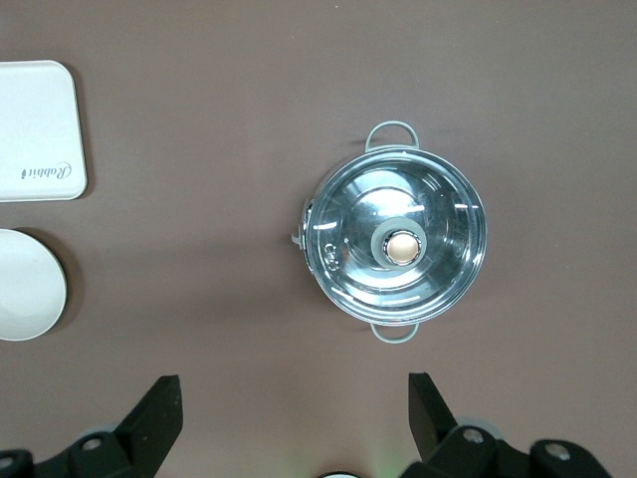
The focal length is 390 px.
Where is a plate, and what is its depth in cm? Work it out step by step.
Position in the image: (32, 274)
Endpoints: (33, 238), (33, 338)
Span in pixels = 338 - 238 = 100 px
Physical span ≈ 17.9 cm
Depth = focal length * physical span / span in pixels = 390 * 17.9 / 100 = 69.8 cm
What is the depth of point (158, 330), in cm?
69.0
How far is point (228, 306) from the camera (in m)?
0.679
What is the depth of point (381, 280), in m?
0.607
